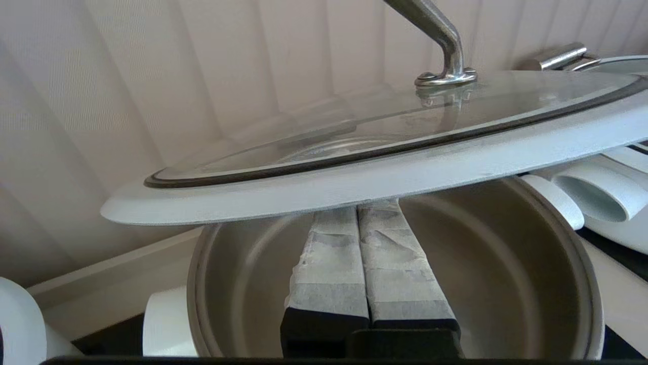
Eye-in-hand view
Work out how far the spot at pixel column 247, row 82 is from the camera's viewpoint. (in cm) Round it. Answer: 38 cm.
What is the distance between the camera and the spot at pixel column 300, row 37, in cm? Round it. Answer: 37 cm.
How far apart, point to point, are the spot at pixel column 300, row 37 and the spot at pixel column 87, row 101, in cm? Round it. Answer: 23 cm.
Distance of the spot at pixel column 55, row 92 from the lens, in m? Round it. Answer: 0.31 m.
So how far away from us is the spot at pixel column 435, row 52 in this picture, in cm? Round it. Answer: 44 cm.
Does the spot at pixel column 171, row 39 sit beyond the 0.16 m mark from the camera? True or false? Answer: True.
